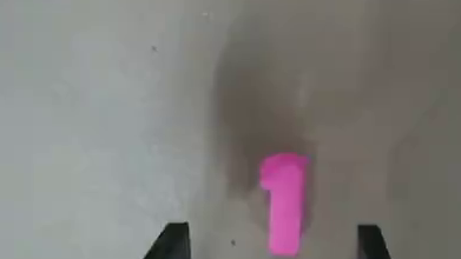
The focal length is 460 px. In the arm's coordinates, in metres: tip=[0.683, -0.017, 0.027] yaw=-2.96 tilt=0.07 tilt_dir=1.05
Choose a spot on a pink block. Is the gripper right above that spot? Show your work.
Pink block: pixel (282, 170)
Where the gripper would land: (280, 221)
Gap right in the image ≈ 0.001 m
Gap up in the image ≈ 0.020 m
Image right, in the arm's axes = (cos(yaw), sin(yaw)) = (cos(-2.96), sin(-2.96)) = (-0.984, -0.181)
Image up, in the arm's axes = (-sin(yaw), cos(yaw)) = (0.181, -0.984)
Move = gap right · image right + gap up · image up = 0.001 · (-0.984, -0.181) + 0.020 · (0.181, -0.984) = (0.003, -0.020) m
New position = tip + move = (0.683, -0.017) + (0.003, -0.020) = (0.686, -0.037) m
Distance to move = √(0.003² + (-0.020)²) = 0.02022 m
Lined up (within 0.02 m)? 0.02022 ≥ 0.02, so no
